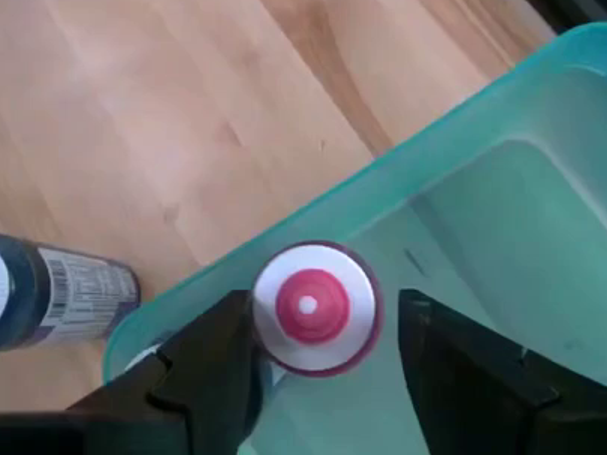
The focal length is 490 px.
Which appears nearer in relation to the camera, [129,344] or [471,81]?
[129,344]

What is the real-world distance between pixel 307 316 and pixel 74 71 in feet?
0.63

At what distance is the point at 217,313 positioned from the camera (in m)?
0.09

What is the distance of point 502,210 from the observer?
0.20m

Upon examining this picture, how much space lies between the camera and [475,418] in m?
0.07

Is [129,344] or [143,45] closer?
[129,344]

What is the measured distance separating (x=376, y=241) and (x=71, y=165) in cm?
14.3

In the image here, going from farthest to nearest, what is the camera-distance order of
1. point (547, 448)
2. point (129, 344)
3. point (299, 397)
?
point (299, 397)
point (129, 344)
point (547, 448)

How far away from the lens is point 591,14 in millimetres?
196

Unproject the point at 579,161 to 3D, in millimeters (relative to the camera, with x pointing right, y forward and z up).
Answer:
(109, 197, 26)

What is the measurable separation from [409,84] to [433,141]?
29 millimetres

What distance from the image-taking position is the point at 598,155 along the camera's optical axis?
19.4 cm

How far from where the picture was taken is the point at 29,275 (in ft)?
0.44

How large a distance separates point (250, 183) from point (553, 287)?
0.13 metres

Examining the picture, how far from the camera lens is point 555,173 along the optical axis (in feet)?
0.65

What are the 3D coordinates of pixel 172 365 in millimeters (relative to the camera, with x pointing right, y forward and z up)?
(-19, 68, -20)

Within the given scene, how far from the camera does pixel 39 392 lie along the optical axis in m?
0.20
